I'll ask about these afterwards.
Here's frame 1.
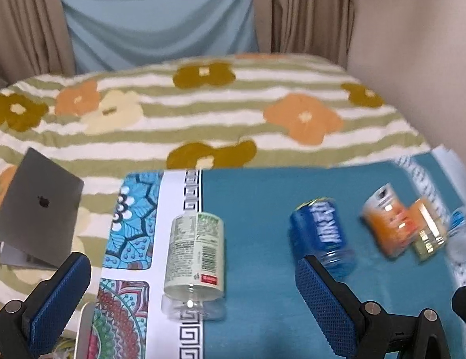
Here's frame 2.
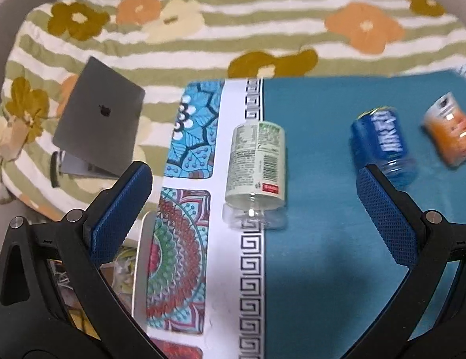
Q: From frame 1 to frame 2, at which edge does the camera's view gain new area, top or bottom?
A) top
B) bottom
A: B) bottom
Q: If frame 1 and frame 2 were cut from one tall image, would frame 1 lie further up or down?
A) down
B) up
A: B) up
